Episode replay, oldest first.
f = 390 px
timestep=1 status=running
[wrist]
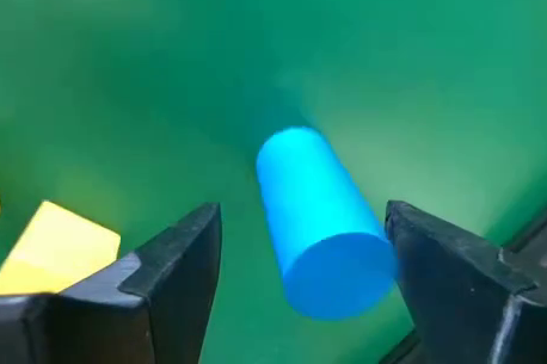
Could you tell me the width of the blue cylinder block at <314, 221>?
around 27 millimeters
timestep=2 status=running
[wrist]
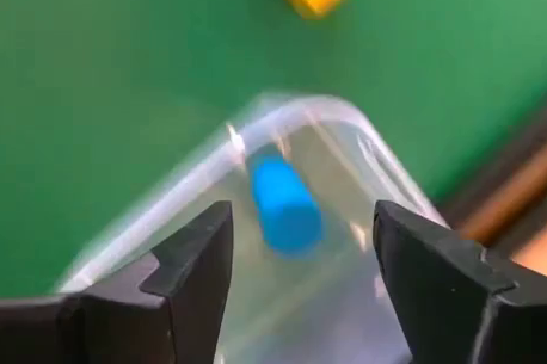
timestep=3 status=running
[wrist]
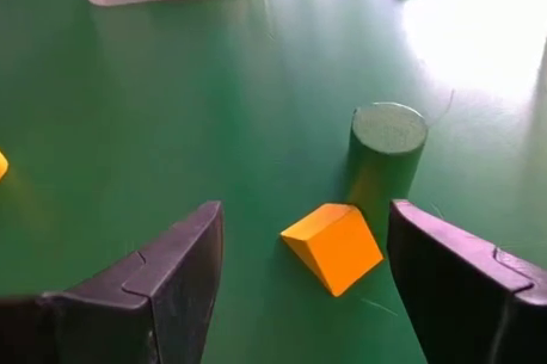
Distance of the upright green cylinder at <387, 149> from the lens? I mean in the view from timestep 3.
around 149 millimeters
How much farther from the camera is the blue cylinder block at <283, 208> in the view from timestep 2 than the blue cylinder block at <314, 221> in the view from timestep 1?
92 millimeters
